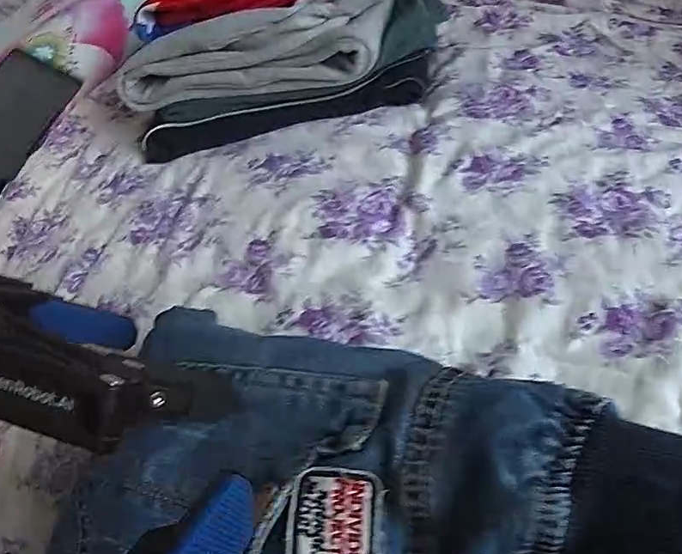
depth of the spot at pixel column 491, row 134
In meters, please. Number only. 0.383
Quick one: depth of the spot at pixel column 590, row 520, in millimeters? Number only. 128
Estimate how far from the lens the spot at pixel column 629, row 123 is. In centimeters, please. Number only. 36.9
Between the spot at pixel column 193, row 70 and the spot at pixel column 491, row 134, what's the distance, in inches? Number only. 9.9
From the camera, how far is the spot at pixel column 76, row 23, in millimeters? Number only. 568
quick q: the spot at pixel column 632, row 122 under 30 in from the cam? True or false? True.
